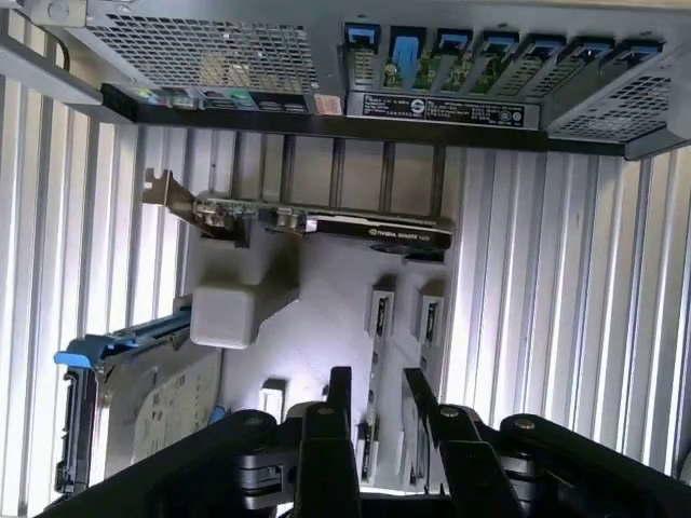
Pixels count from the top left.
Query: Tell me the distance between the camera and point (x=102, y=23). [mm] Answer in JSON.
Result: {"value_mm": 198}
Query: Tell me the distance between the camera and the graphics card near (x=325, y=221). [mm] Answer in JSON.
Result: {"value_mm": 254}
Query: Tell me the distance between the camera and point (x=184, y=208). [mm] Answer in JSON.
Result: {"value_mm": 237}
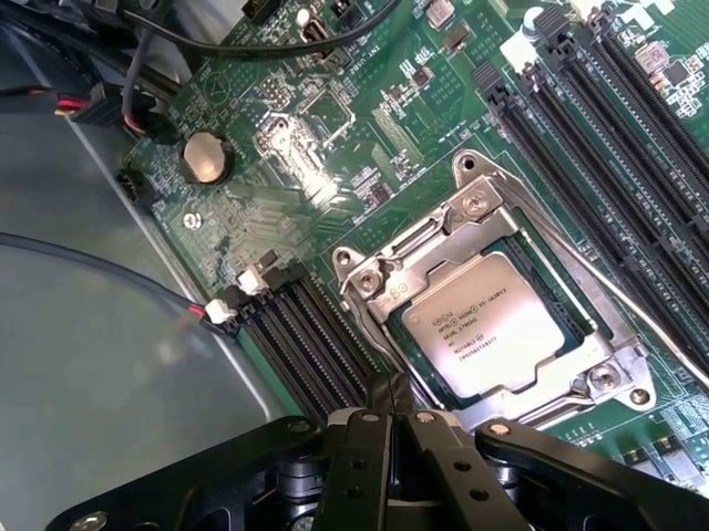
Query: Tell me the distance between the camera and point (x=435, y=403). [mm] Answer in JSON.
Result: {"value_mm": 161}
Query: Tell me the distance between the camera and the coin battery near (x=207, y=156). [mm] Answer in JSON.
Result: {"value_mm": 173}
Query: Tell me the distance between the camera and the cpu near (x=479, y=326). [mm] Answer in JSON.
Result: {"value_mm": 147}
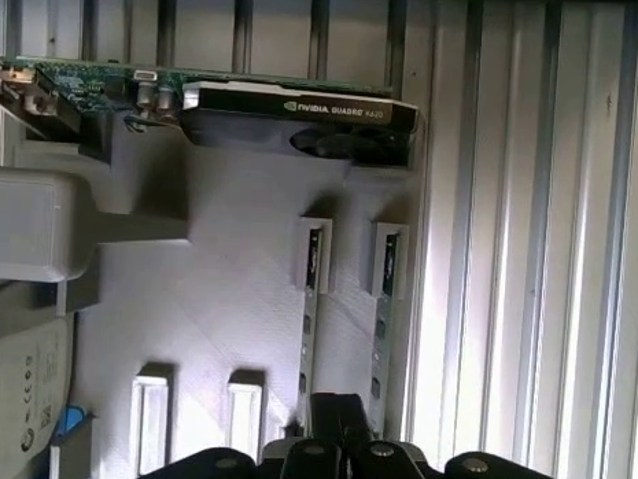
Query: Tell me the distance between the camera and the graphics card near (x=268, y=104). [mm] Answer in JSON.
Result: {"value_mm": 199}
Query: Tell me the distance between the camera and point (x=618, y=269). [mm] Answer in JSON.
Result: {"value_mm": 289}
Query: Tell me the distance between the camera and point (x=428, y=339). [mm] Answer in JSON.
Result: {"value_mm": 287}
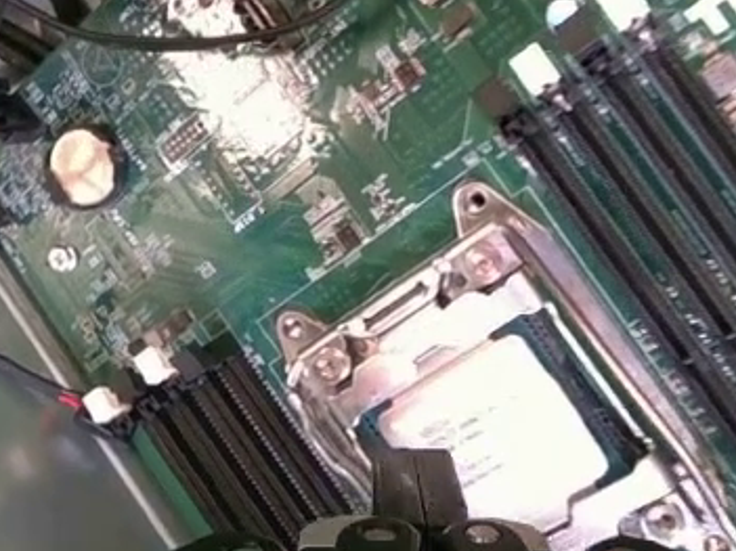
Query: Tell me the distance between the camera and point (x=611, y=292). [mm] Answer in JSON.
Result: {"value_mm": 181}
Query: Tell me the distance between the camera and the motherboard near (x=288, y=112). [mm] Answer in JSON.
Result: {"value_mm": 198}
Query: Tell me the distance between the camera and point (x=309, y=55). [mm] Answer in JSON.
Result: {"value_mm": 194}
